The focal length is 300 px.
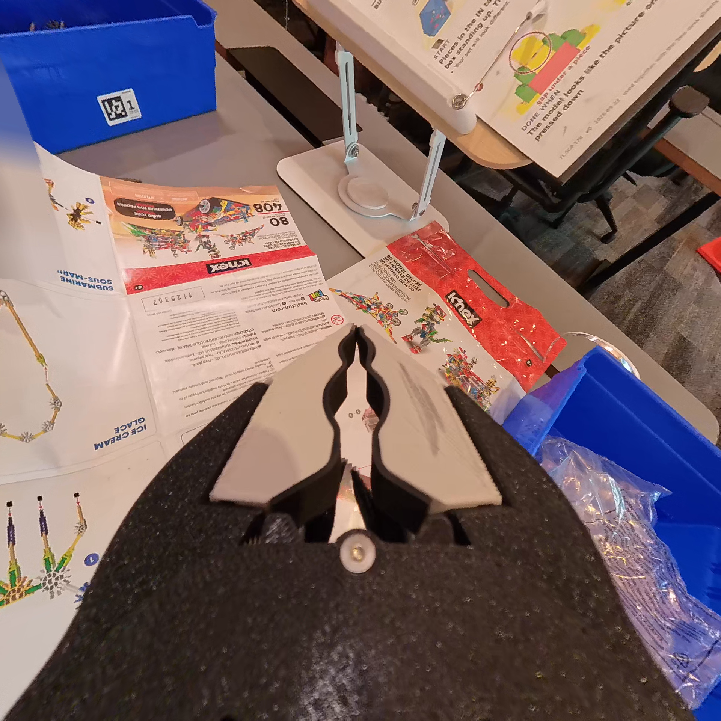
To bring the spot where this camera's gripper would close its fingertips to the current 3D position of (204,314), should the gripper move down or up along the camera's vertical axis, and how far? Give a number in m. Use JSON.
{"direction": "up", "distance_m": 0.030}

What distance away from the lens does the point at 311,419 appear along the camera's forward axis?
83 mm

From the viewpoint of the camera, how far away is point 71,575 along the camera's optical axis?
20.1 centimetres

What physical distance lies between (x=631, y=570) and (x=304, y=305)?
35.6 centimetres

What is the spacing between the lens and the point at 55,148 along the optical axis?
13.10 inches

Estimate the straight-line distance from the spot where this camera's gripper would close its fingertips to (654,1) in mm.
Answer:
320

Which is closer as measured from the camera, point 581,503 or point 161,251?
point 581,503

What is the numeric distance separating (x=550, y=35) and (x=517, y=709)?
37.7 cm

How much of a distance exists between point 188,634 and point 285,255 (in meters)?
0.354

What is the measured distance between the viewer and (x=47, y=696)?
0.132ft

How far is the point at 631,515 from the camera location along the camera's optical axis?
24.0 centimetres

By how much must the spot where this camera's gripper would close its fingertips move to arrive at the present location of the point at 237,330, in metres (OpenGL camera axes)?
(-0.120, 0.015, -0.143)

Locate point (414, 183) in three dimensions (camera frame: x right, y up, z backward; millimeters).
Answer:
(85, 282, -482)

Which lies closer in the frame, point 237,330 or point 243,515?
point 243,515

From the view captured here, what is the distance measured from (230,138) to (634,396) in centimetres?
56.6

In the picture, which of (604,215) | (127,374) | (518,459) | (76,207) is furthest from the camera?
(604,215)

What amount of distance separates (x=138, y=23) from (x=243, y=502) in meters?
0.486

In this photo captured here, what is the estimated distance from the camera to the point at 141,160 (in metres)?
0.364

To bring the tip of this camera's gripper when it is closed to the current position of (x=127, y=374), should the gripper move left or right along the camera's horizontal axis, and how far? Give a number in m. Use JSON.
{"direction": "left", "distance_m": 0.201}

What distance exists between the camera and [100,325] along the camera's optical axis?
0.271 metres

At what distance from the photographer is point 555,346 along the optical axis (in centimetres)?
39.6

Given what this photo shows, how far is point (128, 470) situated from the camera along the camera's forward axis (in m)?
0.232

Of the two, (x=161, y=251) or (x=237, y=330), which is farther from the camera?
(x=161, y=251)

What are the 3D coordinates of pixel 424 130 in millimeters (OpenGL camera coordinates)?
(400, 1447, -1900)

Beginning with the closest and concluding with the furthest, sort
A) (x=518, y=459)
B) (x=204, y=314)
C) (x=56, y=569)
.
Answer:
(x=518, y=459) → (x=56, y=569) → (x=204, y=314)

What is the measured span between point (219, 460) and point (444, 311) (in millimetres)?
339

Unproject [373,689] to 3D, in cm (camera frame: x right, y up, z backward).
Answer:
(0.2, -4.2, -3.8)
